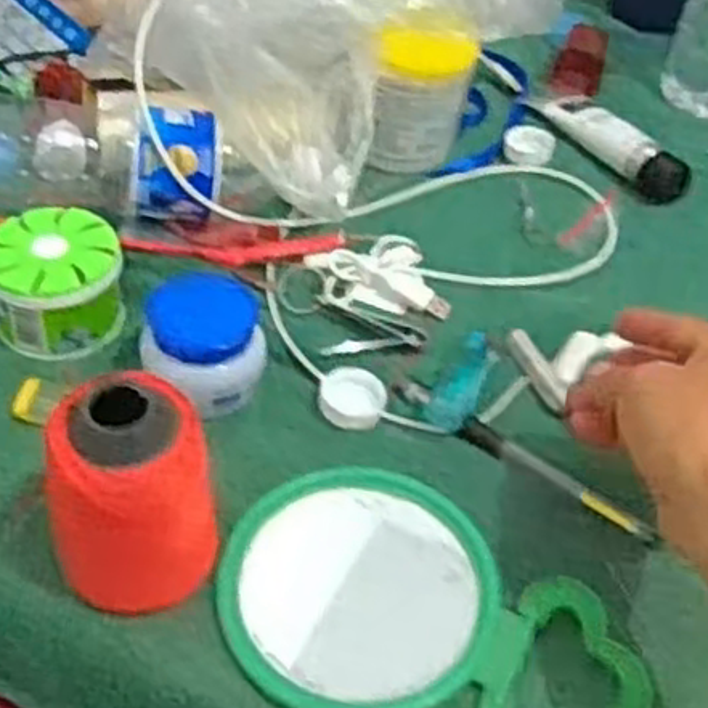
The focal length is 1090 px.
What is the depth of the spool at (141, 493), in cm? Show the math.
Endpoints: (130, 370), (130, 616)
True span ≈ 9.8 cm
Apparent span = 616 - 370 = 246 px
Distance = focal length · true span / apparent span = 1090 · 9.8 / 246 = 43.4 cm
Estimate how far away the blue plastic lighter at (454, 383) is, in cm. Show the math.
Endpoints: (486, 333), (428, 422)
True span ≈ 5.3 cm
Apparent span = √((486 - 428)² + (422 - 333)²) = 106 px
Distance = focal length · true span / apparent span = 1090 · 5.3 / 106 = 54.5 cm
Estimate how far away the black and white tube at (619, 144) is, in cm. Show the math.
Endpoints: (541, 97), (680, 198)
True span ≈ 11.0 cm
Apparent span = √((680 - 541)² + (198 - 97)²) = 172 px
Distance = focal length · true span / apparent span = 1090 · 11.0 / 172 = 69.7 cm
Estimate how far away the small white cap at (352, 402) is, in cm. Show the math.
Endpoints: (316, 398), (388, 398)
True span ≈ 3.5 cm
Apparent span = 388 - 316 = 72 px
Distance = focal length · true span / apparent span = 1090 · 3.5 / 72 = 53.0 cm
